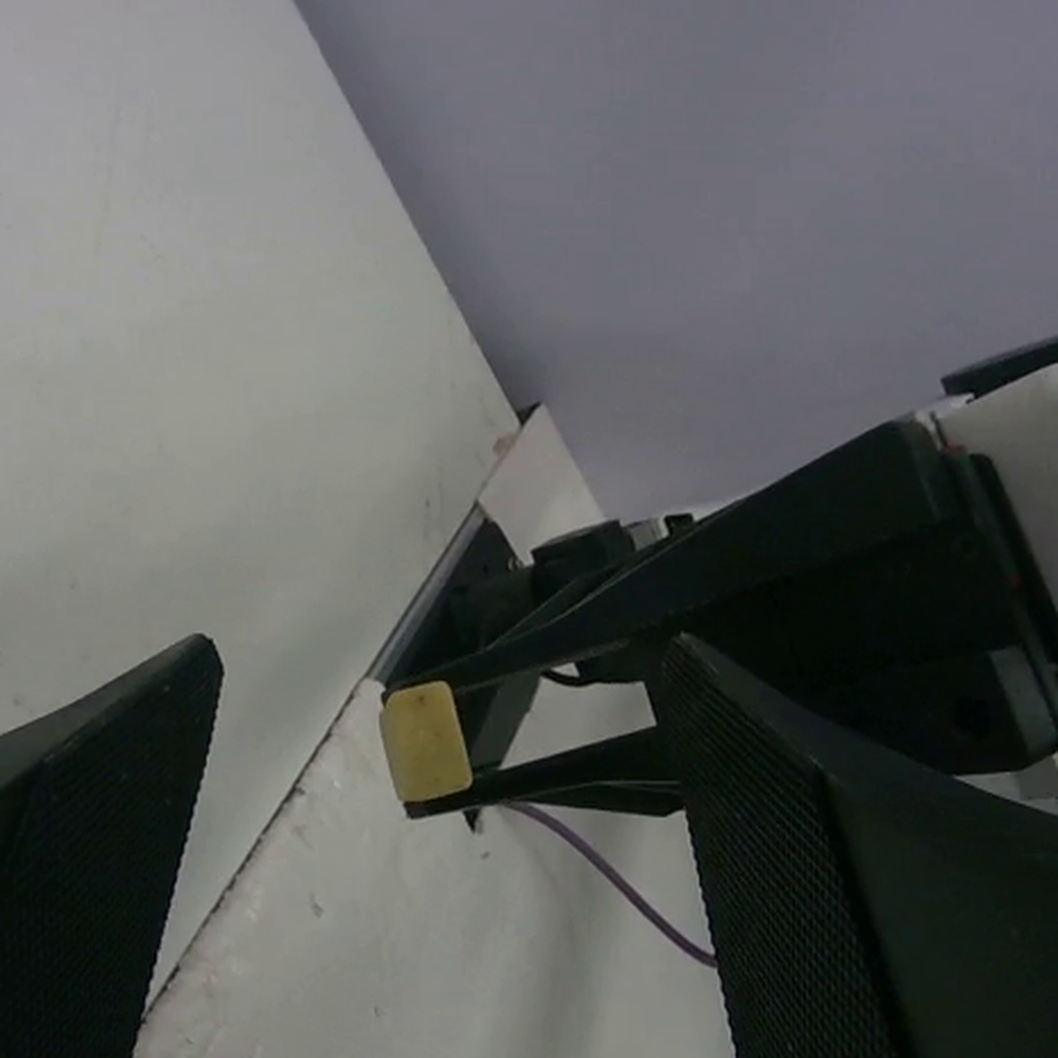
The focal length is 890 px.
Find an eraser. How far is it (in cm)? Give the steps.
Pixel: (425, 745)
Endpoints: (410, 689), (438, 799)
Apparent size = sqrt((438 - 410)^2 + (799 - 689)^2) = 114 px
True size ≈ 2.3 cm
Depth = focal length * true size / apparent size = 890 * 2.3 / 114 = 18.0 cm
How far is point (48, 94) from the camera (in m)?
0.412
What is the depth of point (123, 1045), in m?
0.111
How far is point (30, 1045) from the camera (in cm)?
9.0
